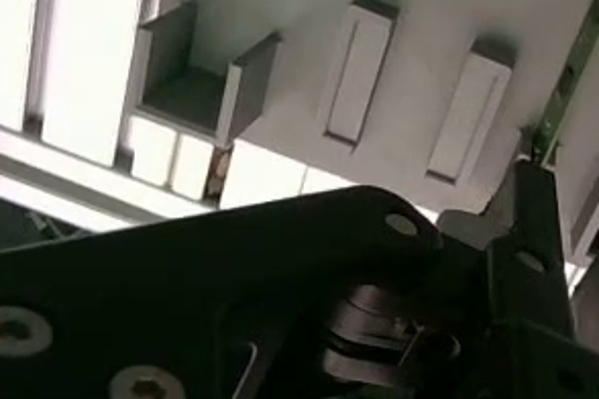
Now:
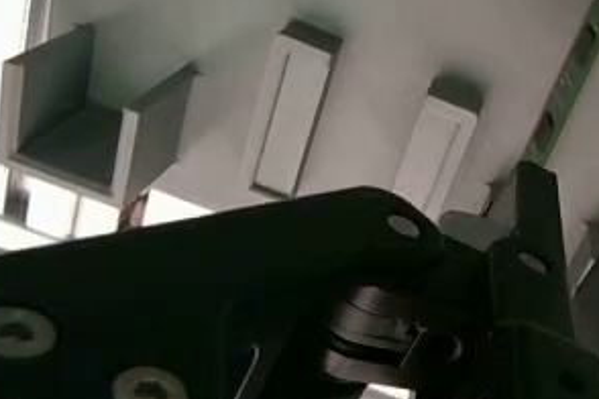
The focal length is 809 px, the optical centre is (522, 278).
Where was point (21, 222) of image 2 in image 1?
[126, 172]
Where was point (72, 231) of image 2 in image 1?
[168, 179]
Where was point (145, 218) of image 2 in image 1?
[229, 169]
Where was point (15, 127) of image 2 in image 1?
[141, 82]
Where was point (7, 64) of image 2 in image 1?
[138, 29]
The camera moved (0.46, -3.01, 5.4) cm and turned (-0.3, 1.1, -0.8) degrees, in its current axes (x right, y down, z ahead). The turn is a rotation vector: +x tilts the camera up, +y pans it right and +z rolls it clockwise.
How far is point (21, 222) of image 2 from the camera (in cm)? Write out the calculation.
Same point in image 1: (126, 172)
Lens distortion: too large to triangulate
Estimated depth: about 29.6 cm
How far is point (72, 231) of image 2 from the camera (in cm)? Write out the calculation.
Same point in image 1: (168, 179)
Lens distortion: small
Without the rotation = (168, 179) rotated by (0.3, -1.1, 0.8) degrees = (151, 169)
Disparity in x = 151 - 72 = 79 px
Pixels from centre = 151 - 522 = -371 px
Depth = (focal length * move right - pixels from centre * move ahead) / disparity = (809 * 0.46 - (-371) * 5.4) / 79 = (372.14 - (-2003.4)) / 79 = 2375.54 / 79 = 30.1 cm
